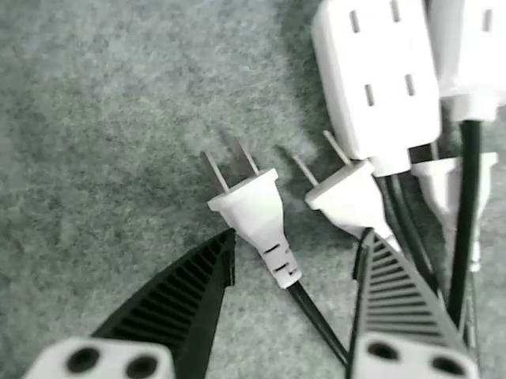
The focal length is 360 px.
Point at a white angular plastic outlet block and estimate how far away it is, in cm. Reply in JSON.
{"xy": [373, 50], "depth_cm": 9.5}
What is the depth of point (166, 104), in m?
0.102
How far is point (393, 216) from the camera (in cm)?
11.3
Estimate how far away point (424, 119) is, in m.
0.097
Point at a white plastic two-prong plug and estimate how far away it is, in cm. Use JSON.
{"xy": [349, 197], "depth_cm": 10.3}
